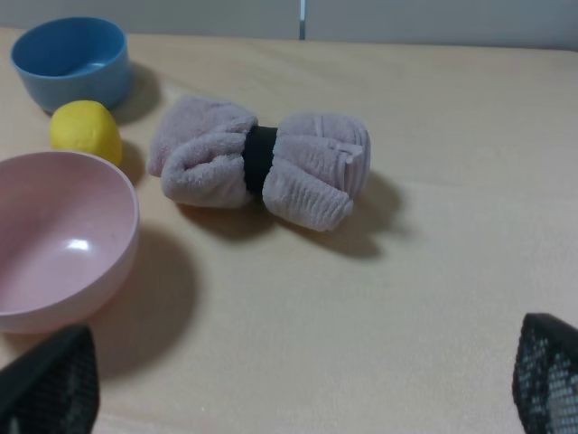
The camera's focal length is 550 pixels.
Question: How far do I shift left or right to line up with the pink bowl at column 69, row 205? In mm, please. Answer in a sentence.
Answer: Centering the tool tip on the pink bowl at column 69, row 205 calls for a sideways translation of 176 millimeters left.

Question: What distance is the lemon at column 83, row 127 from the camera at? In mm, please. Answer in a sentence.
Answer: In camera coordinates, the lemon at column 83, row 127 has a depth of 481 millimeters.

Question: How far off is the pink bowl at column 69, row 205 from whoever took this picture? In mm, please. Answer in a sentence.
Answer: From where the picture was taken, the pink bowl at column 69, row 205 is about 459 millimeters away.

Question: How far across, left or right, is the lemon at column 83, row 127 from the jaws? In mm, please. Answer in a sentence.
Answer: Laterally, the lemon at column 83, row 127 lies away from the gripper tips by 171 millimeters left.

